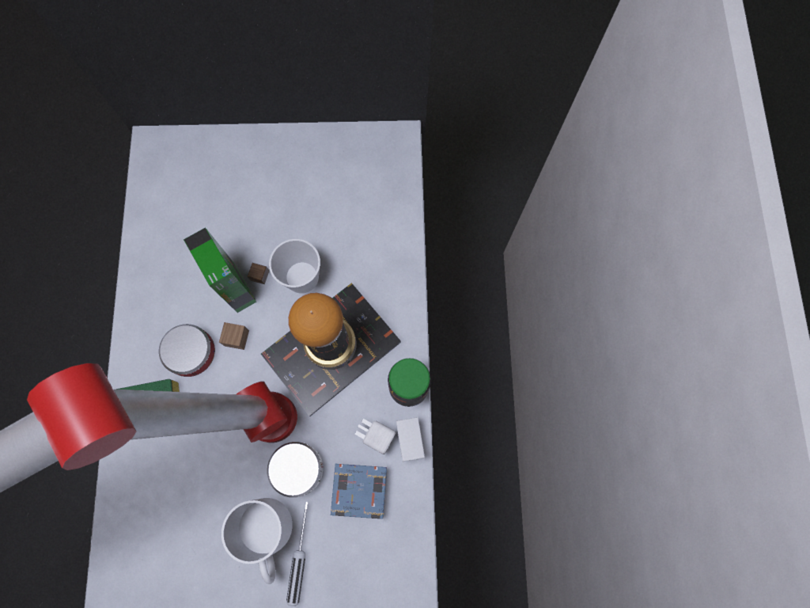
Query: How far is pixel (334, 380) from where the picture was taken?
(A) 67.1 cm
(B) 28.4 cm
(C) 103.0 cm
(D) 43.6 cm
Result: (C) 103.0 cm
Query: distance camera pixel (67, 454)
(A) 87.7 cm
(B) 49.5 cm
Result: (B) 49.5 cm
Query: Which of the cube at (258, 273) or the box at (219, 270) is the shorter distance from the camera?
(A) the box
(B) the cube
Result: (A) the box
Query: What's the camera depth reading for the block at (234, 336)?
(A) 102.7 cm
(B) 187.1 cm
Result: (A) 102.7 cm
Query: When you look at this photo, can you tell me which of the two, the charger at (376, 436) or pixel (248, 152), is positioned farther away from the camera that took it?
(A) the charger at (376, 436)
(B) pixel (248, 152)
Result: (B) pixel (248, 152)
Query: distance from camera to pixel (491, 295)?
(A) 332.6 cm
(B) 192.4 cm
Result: (B) 192.4 cm
